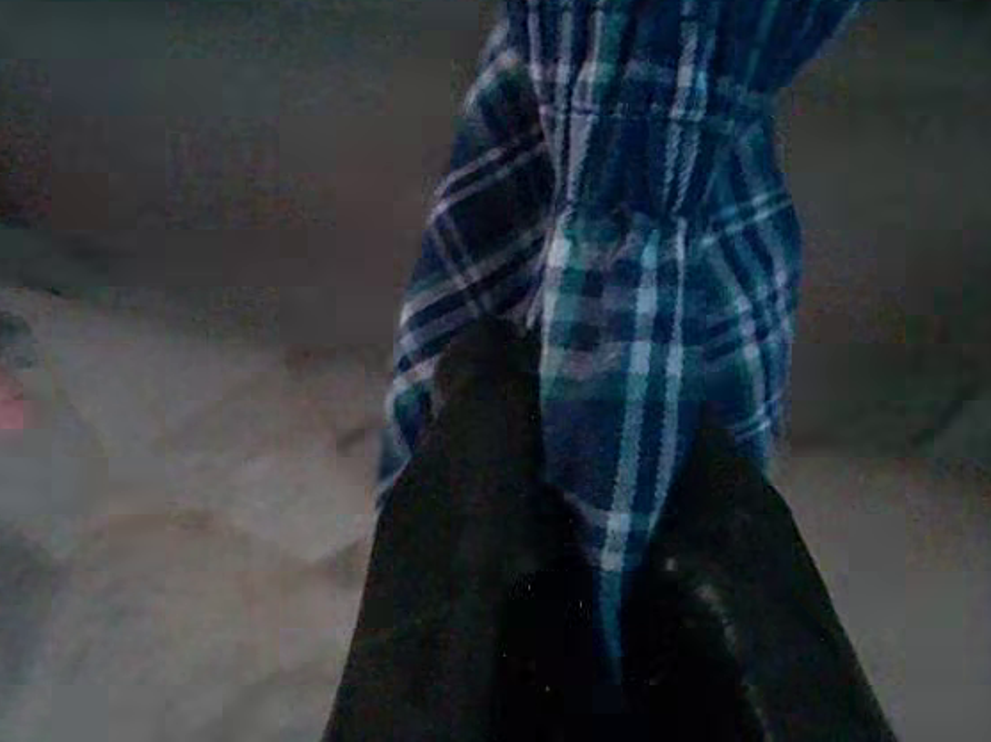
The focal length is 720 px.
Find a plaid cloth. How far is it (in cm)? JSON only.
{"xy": [616, 216], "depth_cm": 6.5}
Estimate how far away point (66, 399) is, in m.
0.870
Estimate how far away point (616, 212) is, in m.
0.065
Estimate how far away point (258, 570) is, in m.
0.760
